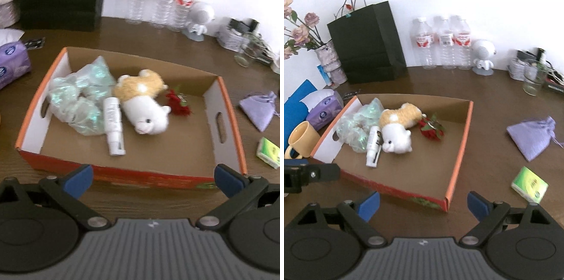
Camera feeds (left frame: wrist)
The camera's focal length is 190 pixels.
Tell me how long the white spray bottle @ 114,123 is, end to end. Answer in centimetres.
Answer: I make the white spray bottle @ 114,123 about 10.0 centimetres.
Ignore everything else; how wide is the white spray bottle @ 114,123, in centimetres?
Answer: It measures about 2.9 centimetres.
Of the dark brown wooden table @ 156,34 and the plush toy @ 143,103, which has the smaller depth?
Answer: The plush toy is nearer.
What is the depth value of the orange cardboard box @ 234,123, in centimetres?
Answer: Around 31.6 centimetres.
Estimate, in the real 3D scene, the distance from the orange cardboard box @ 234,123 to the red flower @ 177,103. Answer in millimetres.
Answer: Roughly 111 millimetres.
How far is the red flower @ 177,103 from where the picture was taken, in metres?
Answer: 0.358 metres.
